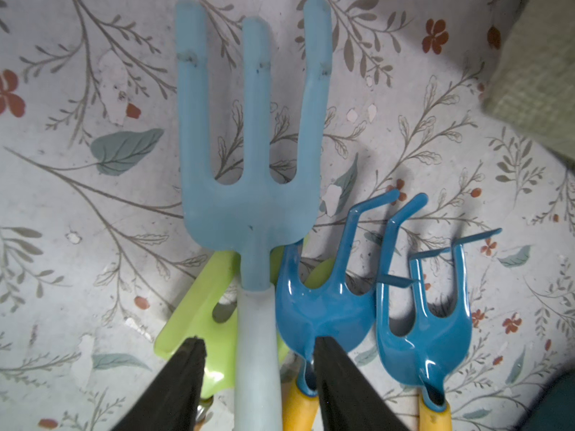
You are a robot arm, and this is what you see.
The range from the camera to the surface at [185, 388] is 0.072m.
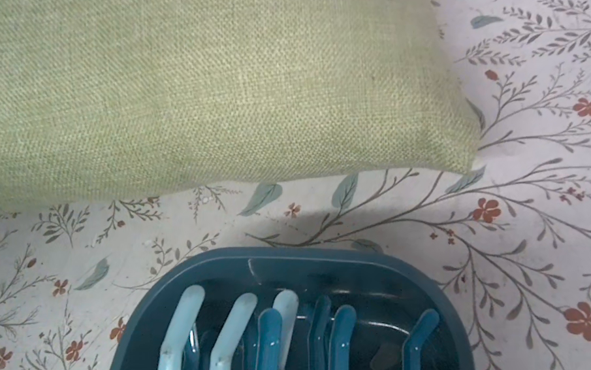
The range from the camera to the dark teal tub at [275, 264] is 0.214m.
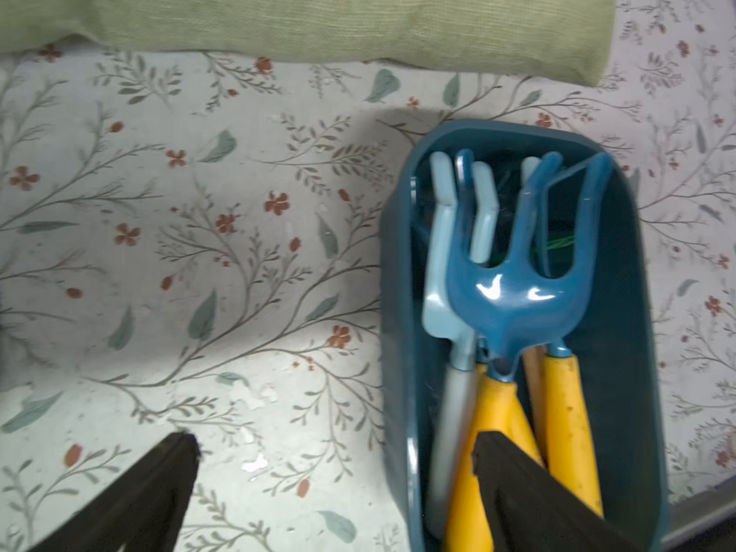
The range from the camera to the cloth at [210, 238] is 0.187m.
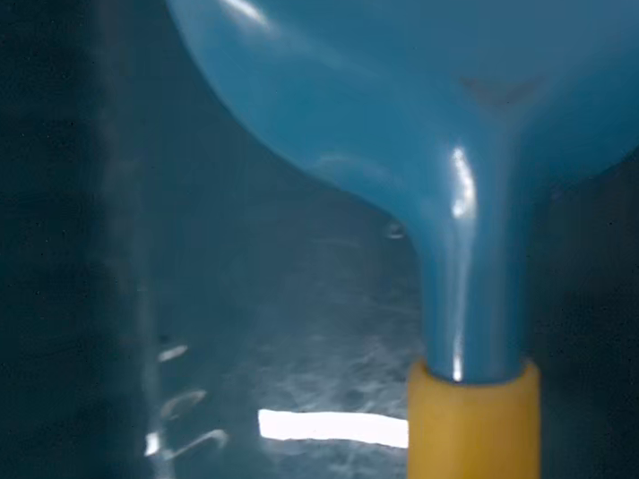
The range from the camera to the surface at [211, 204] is 0.149m.
